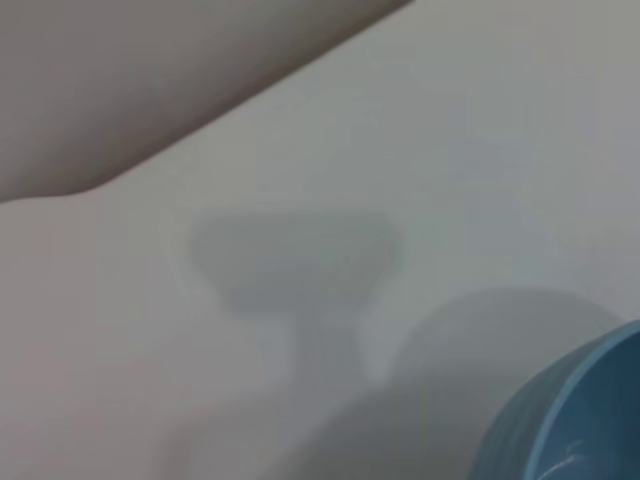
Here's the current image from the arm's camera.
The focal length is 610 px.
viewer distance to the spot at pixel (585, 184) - 314 mm
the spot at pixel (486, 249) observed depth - 303 mm
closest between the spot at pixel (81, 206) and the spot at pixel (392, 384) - the spot at pixel (392, 384)
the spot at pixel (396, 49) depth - 357 mm
